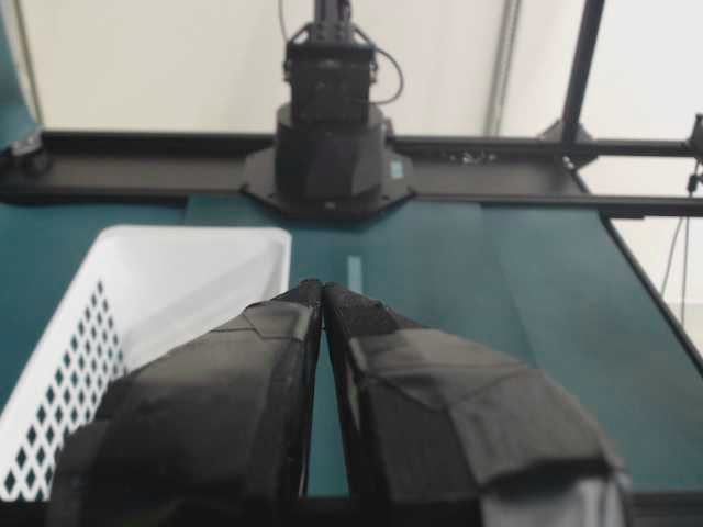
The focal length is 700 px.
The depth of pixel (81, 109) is 134.7 cm.
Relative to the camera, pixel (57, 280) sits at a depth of 62.6 cm.
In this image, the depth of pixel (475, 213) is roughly 73.9 cm.
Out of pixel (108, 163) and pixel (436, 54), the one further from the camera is pixel (436, 54).
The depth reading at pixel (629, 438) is 49.0 cm.
